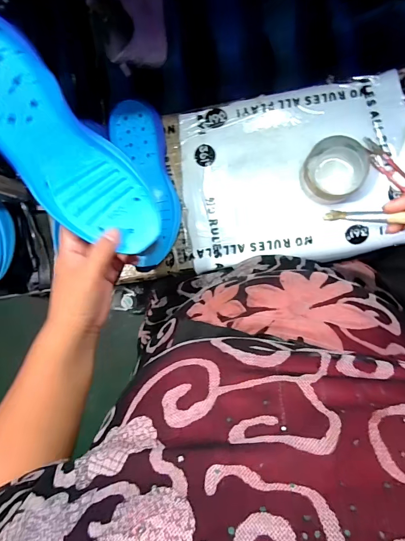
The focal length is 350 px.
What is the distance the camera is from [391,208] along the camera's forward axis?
316mm

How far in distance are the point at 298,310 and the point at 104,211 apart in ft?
0.73

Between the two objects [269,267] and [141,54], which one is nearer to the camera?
[269,267]

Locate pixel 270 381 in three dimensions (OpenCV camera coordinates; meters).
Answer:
(0.046, 0.073, 0.231)

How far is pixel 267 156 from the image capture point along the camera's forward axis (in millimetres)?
505

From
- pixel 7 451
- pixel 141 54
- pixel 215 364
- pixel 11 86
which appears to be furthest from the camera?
pixel 141 54

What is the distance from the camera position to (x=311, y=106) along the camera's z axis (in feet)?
1.63

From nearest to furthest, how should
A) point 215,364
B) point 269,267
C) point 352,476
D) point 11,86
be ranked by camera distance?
point 352,476 < point 215,364 < point 11,86 < point 269,267

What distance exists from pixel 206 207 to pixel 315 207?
6.32 inches

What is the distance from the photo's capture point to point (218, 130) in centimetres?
51.8

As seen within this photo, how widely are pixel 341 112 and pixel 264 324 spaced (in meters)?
0.36

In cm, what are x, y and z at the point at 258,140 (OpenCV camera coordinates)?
(8.4, -19.4, 50.8)

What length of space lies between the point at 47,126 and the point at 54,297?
6.52 inches

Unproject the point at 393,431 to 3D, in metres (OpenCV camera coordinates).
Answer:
(0.113, 0.095, 0.203)

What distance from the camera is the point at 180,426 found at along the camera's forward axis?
8.58 inches

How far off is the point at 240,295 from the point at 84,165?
0.21 metres

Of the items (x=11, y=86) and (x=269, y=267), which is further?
(x=269, y=267)

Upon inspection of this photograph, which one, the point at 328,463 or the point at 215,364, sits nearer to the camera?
the point at 328,463

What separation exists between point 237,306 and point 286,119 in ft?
1.00

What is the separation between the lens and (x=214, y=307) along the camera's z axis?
383 millimetres

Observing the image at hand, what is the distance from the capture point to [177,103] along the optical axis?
58.9 centimetres

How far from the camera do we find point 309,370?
0.801ft

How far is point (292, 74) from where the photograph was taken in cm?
54.7
